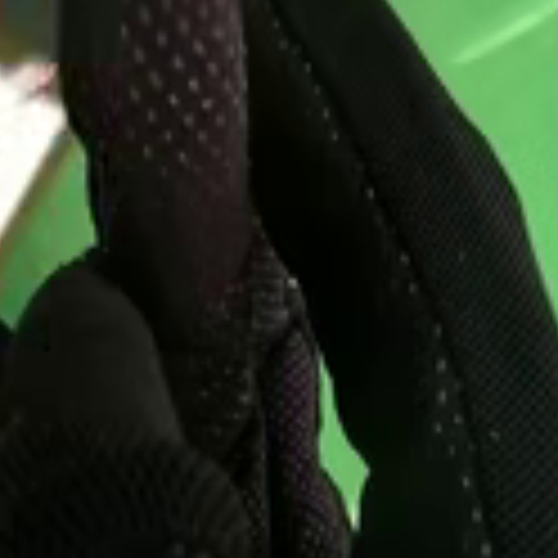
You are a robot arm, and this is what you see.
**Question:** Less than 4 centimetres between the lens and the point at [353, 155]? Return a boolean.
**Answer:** false

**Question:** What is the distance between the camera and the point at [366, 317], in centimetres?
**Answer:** Estimated at 7 centimetres.

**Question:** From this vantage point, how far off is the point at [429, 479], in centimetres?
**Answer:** Depth: 6 centimetres.

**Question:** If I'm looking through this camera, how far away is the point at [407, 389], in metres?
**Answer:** The point at [407, 389] sits about 0.07 metres away.

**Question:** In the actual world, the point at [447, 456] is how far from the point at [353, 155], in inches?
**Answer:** 1 inch

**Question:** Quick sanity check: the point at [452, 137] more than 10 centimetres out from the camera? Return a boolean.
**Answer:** false

